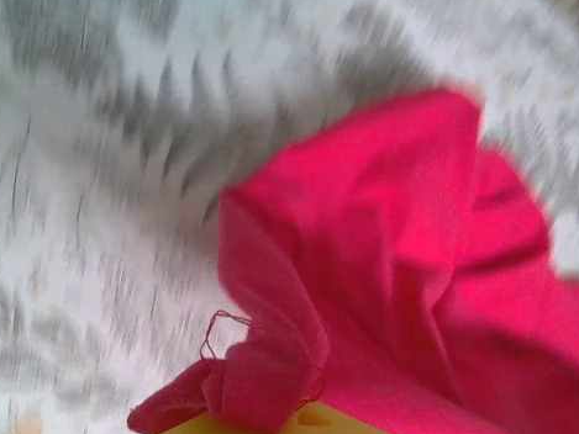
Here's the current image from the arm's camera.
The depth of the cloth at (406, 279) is 30.0 centimetres.
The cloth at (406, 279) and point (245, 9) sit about 19.4 centimetres from each other.
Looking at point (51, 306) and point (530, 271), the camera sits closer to point (51, 306).
